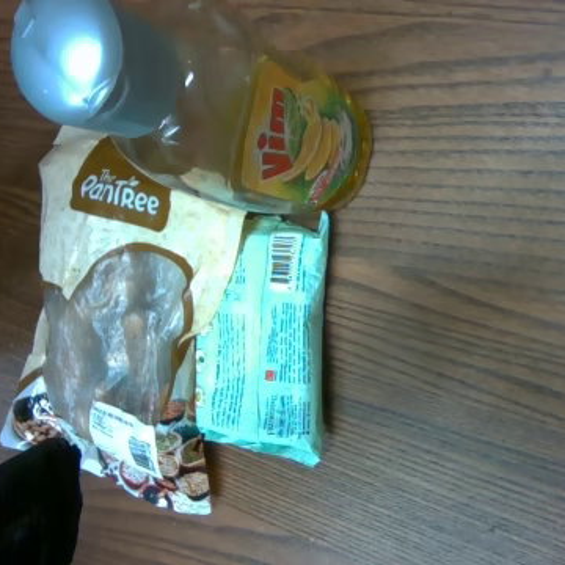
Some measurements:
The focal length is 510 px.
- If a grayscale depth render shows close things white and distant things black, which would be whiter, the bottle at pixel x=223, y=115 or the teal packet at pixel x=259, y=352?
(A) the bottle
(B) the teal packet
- (A) the bottle
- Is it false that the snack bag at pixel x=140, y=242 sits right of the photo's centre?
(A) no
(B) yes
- (B) yes
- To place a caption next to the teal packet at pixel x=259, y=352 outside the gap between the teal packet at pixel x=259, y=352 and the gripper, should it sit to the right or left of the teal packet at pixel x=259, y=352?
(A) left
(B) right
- (A) left
